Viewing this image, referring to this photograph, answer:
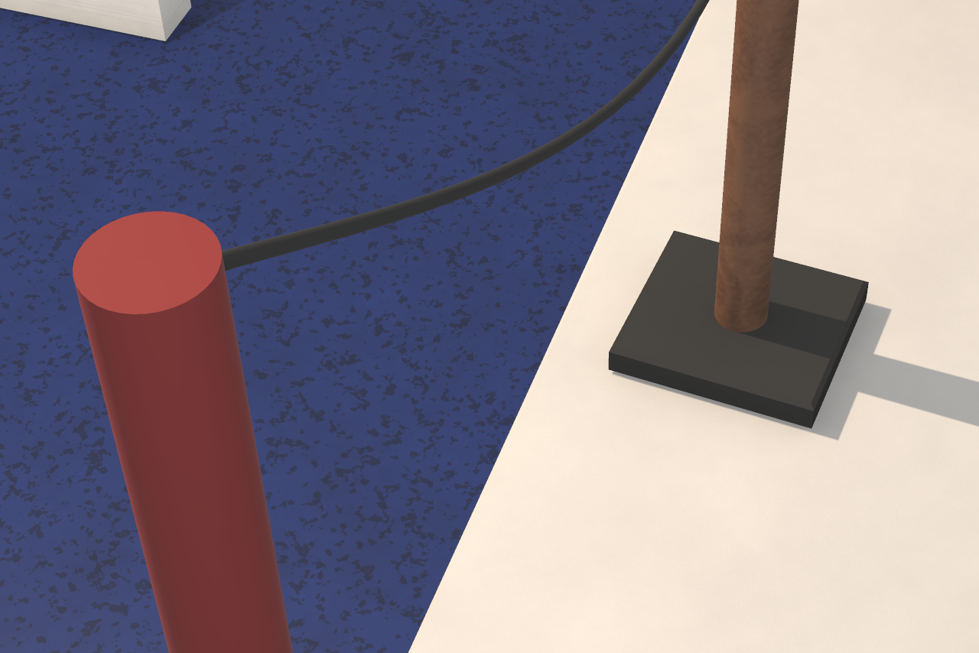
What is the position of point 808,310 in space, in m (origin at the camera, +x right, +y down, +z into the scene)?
(0.138, -0.007, 0.850)

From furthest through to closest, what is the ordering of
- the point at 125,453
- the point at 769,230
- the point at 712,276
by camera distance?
the point at 712,276 > the point at 769,230 > the point at 125,453

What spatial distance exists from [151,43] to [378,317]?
498 millimetres

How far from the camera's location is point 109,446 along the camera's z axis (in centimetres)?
170.8

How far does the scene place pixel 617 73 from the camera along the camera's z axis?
2.048m

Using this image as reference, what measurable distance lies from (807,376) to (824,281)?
59 millimetres

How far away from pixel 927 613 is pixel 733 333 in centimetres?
15.2

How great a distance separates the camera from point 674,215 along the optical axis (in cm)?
91.7

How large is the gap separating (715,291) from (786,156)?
4.57 inches

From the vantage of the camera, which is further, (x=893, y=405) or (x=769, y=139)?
(x=893, y=405)

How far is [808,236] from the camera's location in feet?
2.967

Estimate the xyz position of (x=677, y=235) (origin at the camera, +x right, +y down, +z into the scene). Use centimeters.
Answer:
(8.5, -4.1, 88.5)

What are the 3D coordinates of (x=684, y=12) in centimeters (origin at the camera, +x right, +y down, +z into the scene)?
(21.0, -33.9, 211.8)

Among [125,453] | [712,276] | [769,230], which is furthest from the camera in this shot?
[712,276]

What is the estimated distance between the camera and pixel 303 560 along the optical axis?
5.294 feet

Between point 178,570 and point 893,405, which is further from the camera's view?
point 893,405

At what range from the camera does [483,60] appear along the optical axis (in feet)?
6.796

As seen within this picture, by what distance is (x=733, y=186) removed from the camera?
0.788m

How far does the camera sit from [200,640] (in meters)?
0.391

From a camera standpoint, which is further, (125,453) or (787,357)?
(787,357)

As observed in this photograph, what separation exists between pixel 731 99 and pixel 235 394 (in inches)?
17.53

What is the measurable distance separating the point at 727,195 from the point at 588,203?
1.117 metres

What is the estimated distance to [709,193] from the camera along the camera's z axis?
92.7 centimetres
